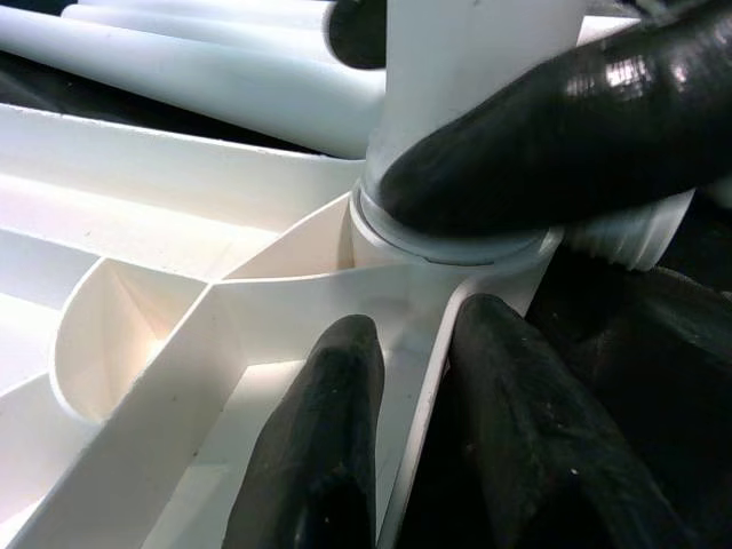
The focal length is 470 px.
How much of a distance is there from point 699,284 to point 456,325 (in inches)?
3.47

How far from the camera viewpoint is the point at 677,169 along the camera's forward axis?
0.064 m

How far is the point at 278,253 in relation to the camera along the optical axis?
116 mm

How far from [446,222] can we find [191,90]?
0.165m

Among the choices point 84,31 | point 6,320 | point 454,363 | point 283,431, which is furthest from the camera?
point 84,31

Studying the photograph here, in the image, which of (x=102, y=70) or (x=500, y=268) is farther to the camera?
(x=102, y=70)

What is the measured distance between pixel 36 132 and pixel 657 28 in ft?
0.714

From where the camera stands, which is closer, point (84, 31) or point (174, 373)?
point (174, 373)

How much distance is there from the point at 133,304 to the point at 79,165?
102 mm

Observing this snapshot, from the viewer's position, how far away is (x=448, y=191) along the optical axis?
7.5 centimetres

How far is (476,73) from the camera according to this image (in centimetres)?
7.9

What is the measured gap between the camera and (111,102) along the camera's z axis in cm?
23.4

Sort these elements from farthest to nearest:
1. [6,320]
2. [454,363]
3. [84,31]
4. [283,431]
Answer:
[84,31] > [6,320] > [454,363] > [283,431]

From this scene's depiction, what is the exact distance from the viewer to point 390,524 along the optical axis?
0.068 meters

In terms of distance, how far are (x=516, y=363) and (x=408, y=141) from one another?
0.161ft

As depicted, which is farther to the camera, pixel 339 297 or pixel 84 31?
pixel 84 31

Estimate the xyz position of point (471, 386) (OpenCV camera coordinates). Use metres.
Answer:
(0.017, 0.019, 0.080)

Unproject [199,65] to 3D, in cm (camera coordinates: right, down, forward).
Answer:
(-7.1, -8.5, 19.0)

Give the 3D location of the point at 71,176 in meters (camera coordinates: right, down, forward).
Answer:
(-0.122, -0.039, 0.187)

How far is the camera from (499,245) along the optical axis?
0.349ft

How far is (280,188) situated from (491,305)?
0.286 ft

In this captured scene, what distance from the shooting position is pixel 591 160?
64 millimetres

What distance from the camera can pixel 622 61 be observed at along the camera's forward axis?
0.060m
